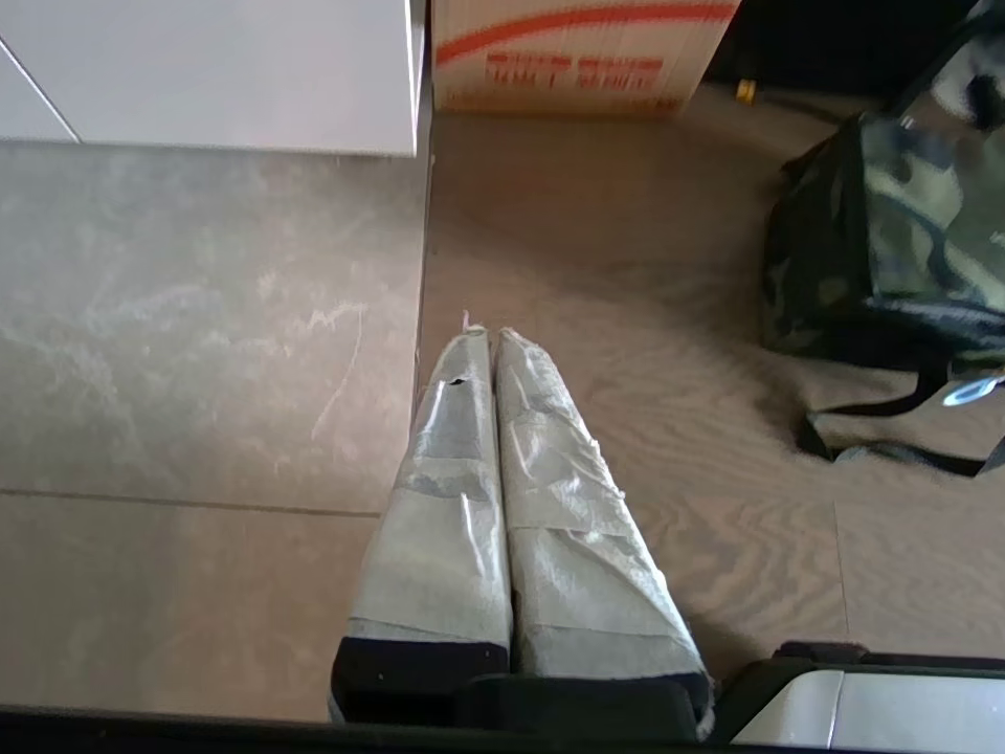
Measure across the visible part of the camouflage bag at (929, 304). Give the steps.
True size ≈ 33.5 cm
Edge pixels: (929, 131), (929, 465)
Size in the image = 465 - 131 = 334 px
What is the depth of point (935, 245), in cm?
59.2
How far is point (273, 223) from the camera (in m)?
0.803
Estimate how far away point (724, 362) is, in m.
0.746
